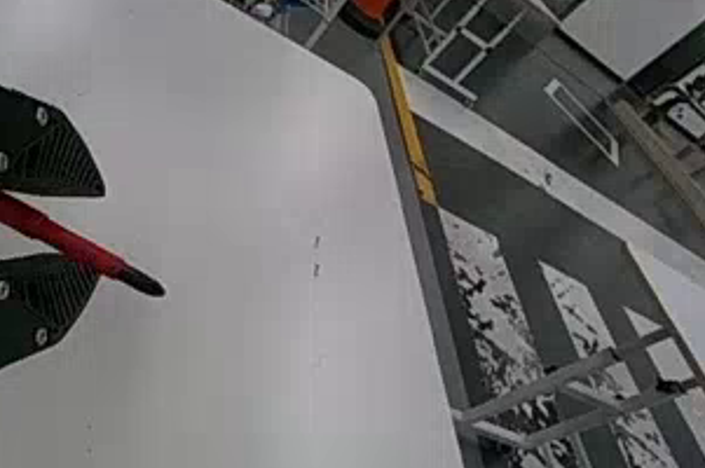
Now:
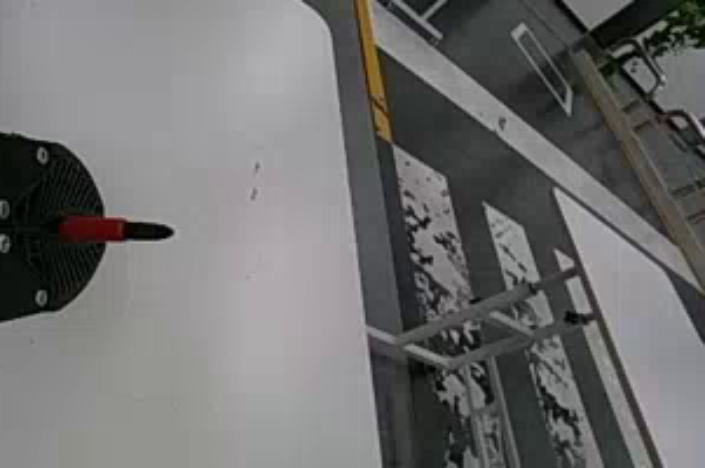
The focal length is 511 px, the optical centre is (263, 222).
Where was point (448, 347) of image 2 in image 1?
[522, 422]
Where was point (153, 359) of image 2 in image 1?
[222, 465]
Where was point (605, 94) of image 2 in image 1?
[653, 142]
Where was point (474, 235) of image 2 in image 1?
[534, 297]
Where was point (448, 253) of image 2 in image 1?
[509, 318]
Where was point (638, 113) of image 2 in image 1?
[692, 159]
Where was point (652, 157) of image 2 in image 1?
out of view
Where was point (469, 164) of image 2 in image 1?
[520, 223]
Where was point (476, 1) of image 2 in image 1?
[505, 61]
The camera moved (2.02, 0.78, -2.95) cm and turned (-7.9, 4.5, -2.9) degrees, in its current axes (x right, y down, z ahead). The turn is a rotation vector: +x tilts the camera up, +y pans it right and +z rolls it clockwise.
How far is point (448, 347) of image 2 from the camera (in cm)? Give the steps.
Same point in image 1: (522, 422)
Lens distortion: small
Corrected for the turn = (522, 422) rotated by (7.9, -4.5, 2.9) degrees = (456, 350)
Disparity in x = 456 - 448 = 8 px, too small to triangulate
Depth ≈ 190.3 cm
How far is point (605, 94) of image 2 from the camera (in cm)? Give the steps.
Same point in image 1: (653, 142)
Lens distortion: small
Corrected for the turn = (653, 142) rotated by (7.9, -4.5, 2.9) degrees = (608, 93)
Disparity in x = 608 - 605 = 3 px, too small to triangulate
Depth ≈ 628.3 cm
